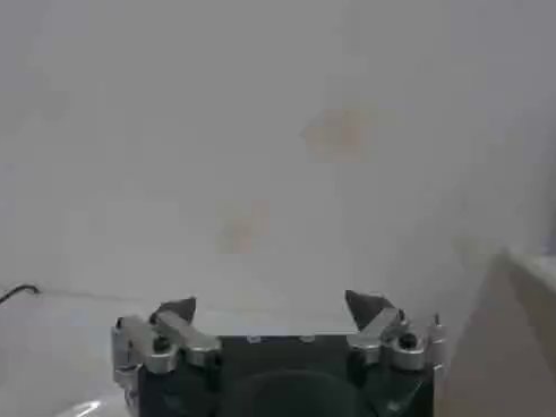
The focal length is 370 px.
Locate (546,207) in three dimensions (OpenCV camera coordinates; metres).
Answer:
(0.444, -0.001, 0.636)

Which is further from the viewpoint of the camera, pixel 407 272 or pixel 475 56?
pixel 407 272

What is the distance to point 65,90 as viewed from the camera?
55.5cm

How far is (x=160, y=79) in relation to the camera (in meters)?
0.560

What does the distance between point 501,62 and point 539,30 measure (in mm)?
65

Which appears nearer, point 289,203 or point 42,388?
point 42,388

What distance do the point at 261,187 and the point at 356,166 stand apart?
158 mm

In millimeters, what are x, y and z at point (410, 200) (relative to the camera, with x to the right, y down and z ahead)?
(218, -14, 624)

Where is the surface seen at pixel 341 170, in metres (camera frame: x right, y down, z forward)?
(0.102, -0.061, 0.608)

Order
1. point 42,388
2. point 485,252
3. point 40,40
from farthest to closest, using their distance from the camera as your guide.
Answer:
point 485,252 > point 40,40 > point 42,388

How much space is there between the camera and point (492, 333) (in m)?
0.686

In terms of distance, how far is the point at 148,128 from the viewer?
1.893ft

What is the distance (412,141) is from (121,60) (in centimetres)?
47.0

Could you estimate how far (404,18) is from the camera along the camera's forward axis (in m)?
0.554

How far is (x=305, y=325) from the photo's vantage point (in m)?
0.594

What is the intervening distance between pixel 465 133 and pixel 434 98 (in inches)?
3.05

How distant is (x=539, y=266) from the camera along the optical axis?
0.620 m

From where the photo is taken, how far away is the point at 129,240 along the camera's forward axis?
621 mm

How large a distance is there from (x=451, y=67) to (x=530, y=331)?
488mm

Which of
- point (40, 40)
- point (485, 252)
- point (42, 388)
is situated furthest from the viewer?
point (485, 252)

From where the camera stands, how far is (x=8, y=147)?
1.876ft

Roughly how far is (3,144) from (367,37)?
0.598m
